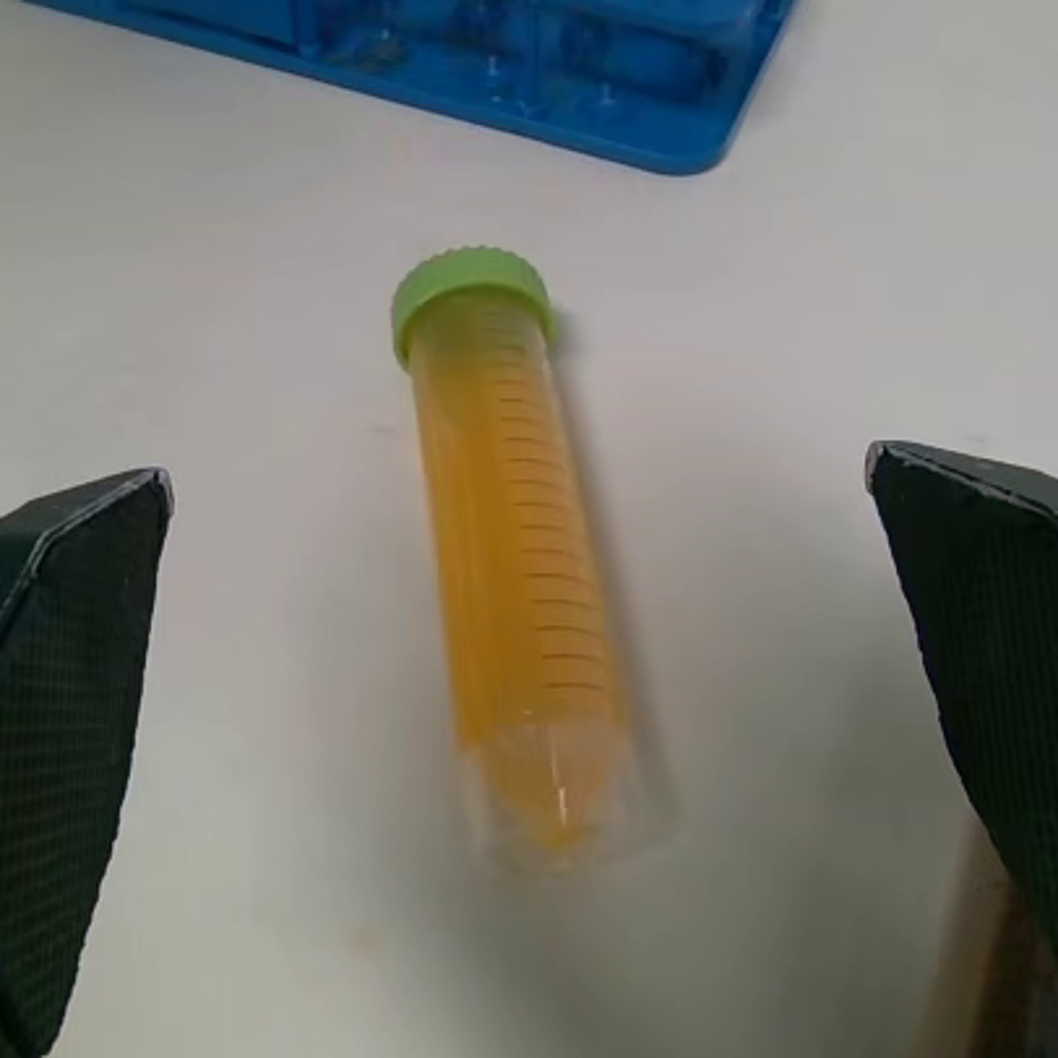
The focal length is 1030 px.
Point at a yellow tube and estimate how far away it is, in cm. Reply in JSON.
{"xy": [517, 545], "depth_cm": 17.5}
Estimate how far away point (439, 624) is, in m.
0.188
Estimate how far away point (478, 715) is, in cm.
15.9
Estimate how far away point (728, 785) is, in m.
0.165
